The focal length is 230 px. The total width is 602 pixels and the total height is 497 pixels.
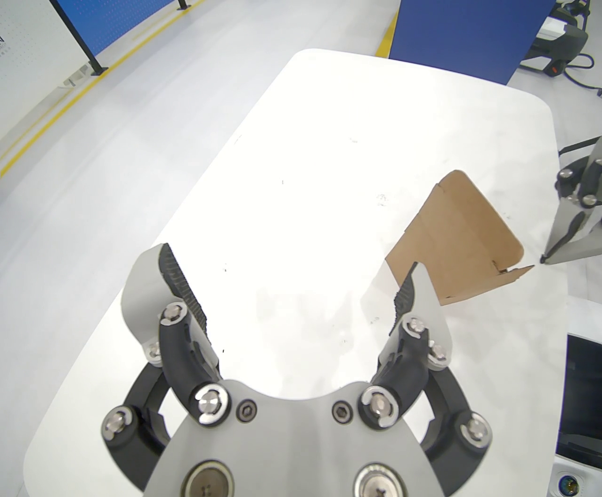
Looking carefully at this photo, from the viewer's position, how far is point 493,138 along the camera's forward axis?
0.412 meters

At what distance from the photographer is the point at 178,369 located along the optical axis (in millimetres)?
69

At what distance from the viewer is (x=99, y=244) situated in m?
1.161

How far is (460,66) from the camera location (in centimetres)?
112.7

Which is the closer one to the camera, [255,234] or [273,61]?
[255,234]

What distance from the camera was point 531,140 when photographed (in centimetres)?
40.7

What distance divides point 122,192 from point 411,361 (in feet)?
5.601

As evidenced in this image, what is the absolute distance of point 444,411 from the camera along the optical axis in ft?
0.235

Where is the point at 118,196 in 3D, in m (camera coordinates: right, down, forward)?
(-1.104, -0.316, 1.289)

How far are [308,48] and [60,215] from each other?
221.9 centimetres

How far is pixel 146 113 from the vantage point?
63.03 inches

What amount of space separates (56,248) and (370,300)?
1714 mm

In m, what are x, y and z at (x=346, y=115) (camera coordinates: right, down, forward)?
(0.092, -0.267, 0.454)

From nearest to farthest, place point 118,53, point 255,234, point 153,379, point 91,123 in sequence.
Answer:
1. point 153,379
2. point 255,234
3. point 91,123
4. point 118,53

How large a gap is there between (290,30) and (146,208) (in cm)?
207.1

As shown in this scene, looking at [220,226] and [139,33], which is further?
[139,33]

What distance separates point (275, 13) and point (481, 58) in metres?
2.144

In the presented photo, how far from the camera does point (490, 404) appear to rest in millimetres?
243

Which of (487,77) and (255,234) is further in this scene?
(487,77)

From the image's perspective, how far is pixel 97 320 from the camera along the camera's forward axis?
3.266 feet

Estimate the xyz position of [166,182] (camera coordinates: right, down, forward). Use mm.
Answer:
(-811, -403, 1323)

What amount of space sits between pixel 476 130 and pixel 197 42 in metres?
2.689

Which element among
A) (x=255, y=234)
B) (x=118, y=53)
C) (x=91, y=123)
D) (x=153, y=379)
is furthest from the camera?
(x=118, y=53)
